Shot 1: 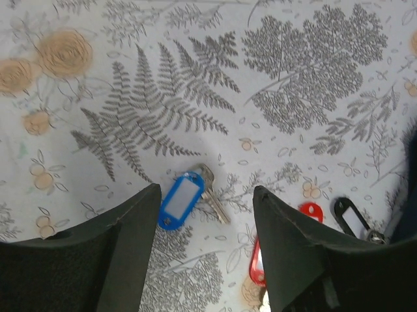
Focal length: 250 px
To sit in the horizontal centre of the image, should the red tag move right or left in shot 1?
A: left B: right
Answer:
A
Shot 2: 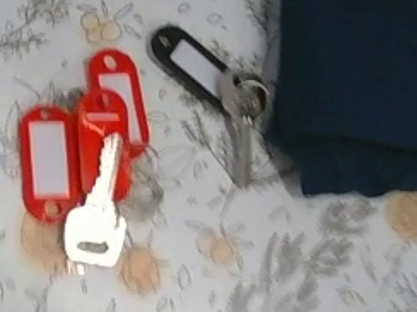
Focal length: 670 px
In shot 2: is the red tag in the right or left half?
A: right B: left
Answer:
B
